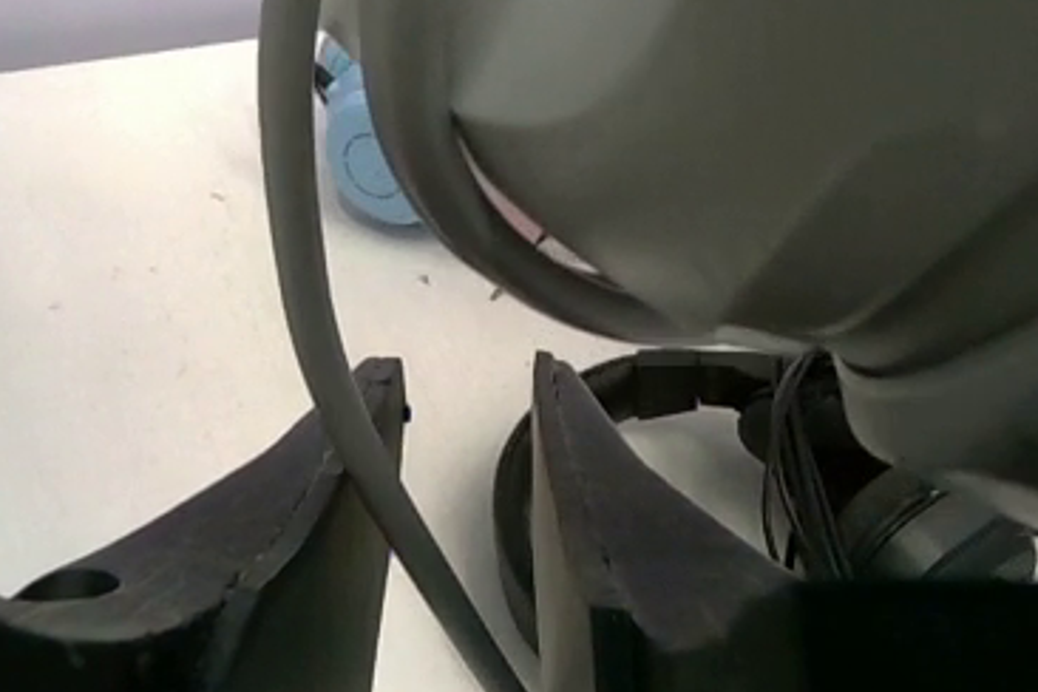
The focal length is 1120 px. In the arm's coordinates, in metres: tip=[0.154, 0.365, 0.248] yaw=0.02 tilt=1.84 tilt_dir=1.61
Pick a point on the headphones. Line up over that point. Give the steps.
Headphones: pixel (367, 182)
Spot straight below the gripper: below the image
Offset right in the image: about -0.044 m
Offset up in the image: about 0.336 m
Image right, in the arm's axes = (cos(yaw), sin(yaw)) = (cos(0.02), sin(0.02)) = (1.000, 0.020)
Image up, in the arm's axes = (-sin(yaw), cos(yaw)) = (-0.020, 1.000)
Move = offset right * image right + offset up * image up = -0.044 * (1.000, 0.020) + 0.336 * (-0.020, 1.000) = (-0.051, 0.335) m
Target = tip + move = (0.154, 0.365) + (-0.051, 0.335) = (0.103, 0.700) m
Length of the move = sqrt((-0.051)^2 + 0.335^2) = 0.339 m
Lined up already (within 0.02 m)? 0.339 >= 0.02, so no
